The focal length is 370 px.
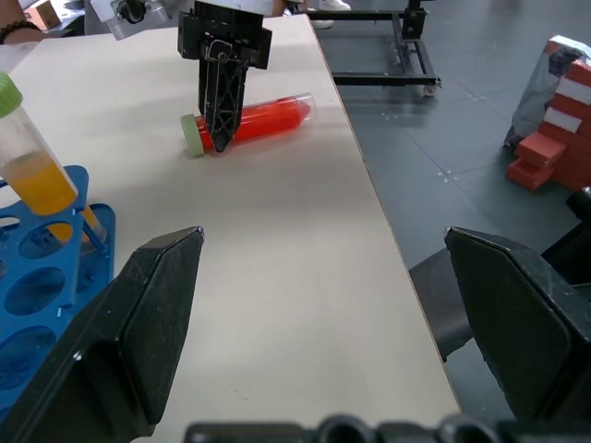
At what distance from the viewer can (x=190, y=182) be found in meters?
0.293

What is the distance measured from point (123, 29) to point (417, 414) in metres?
0.280

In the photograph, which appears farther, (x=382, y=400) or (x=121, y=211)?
(x=121, y=211)

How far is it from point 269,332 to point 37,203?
0.153 metres

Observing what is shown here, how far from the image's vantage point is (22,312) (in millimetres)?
173

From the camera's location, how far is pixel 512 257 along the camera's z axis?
0.074m

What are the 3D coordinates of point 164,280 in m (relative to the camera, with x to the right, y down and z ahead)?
(-0.026, 0.012, 0.074)

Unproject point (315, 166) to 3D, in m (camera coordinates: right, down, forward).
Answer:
(0.016, -0.046, 0.298)

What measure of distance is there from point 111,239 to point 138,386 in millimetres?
212

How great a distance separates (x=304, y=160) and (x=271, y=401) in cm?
19.1

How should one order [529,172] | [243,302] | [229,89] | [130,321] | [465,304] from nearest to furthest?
1. [130,321]
2. [465,304]
3. [243,302]
4. [229,89]
5. [529,172]

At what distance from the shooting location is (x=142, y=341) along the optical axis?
6.4 centimetres

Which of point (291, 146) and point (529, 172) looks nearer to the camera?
point (291, 146)

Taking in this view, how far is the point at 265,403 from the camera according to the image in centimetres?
17.5

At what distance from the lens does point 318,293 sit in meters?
0.216

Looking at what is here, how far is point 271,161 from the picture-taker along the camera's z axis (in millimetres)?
305

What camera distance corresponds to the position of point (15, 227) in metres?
0.230

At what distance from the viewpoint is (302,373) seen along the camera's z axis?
7.23 inches

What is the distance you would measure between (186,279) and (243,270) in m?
0.143

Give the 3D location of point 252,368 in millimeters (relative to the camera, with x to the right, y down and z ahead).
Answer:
(-22, 75, 187)

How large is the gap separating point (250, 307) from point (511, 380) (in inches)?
6.13

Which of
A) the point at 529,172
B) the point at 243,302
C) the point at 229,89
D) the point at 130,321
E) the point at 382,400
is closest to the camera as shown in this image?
the point at 130,321

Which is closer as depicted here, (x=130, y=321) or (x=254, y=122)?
(x=130, y=321)
